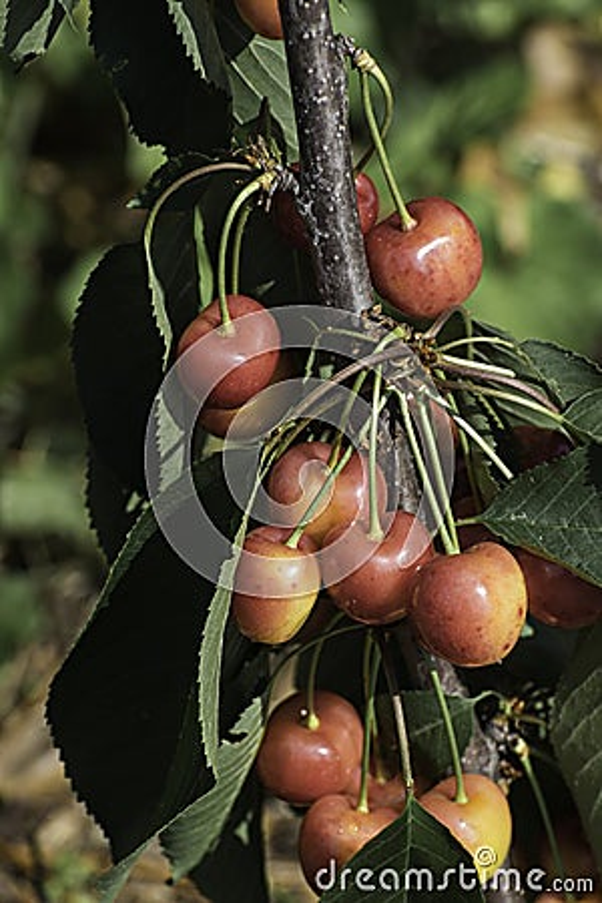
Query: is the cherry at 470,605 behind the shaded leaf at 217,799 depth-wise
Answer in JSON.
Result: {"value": false}
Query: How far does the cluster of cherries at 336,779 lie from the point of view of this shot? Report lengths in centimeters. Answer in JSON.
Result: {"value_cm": 45.5}
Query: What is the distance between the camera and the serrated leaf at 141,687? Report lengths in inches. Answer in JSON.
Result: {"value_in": 17.7}
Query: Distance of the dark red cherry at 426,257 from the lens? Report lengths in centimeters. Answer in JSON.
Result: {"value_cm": 42.5}
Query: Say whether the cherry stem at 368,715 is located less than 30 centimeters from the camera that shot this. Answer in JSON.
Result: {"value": false}
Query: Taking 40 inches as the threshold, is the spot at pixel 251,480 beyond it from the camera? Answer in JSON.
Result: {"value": false}
